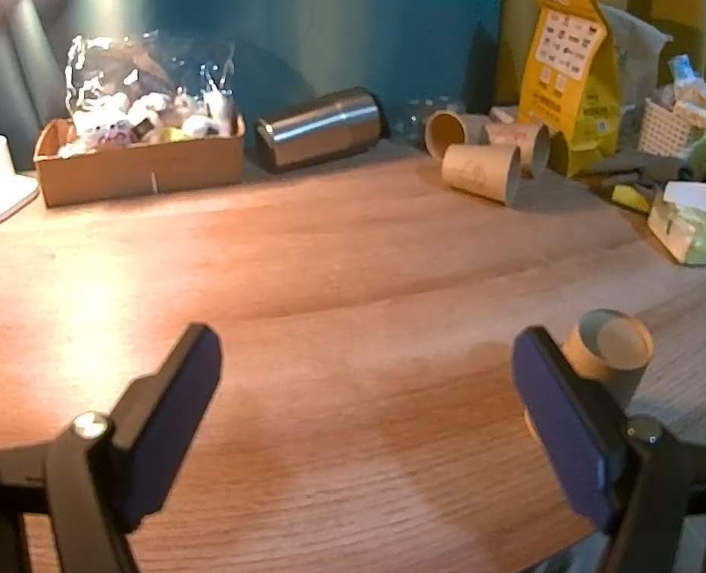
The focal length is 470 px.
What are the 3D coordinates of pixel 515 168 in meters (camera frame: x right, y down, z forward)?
(0.195, -0.137, 0.523)

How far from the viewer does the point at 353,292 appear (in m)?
0.404

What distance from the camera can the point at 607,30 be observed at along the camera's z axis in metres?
0.461

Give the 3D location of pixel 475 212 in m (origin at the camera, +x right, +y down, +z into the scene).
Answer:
(0.140, -0.082, 0.519)

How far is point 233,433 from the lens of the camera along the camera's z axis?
11.37 inches

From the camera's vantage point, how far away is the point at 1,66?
411 millimetres

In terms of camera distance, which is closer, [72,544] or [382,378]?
[72,544]

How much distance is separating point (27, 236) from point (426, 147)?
21.26 inches

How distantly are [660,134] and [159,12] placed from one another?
0.699 meters

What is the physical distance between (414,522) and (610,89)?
22.96 inches

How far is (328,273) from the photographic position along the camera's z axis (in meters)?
0.423

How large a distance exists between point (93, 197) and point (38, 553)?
411mm

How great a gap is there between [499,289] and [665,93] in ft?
1.400

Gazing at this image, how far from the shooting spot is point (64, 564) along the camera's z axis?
0.049 m

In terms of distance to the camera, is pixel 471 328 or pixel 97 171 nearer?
pixel 471 328

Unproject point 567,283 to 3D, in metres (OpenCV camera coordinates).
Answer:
(0.206, 0.002, 0.421)

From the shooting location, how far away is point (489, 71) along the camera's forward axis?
0.702 metres

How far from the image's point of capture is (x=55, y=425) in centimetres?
26.9

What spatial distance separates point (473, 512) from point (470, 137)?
1.543 ft

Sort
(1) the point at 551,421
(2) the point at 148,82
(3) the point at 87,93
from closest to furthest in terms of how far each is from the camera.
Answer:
(1) the point at 551,421, (3) the point at 87,93, (2) the point at 148,82

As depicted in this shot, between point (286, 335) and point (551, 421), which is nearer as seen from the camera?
point (551, 421)

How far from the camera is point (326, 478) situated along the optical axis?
0.882ft

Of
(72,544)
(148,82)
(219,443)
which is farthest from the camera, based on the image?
(148,82)
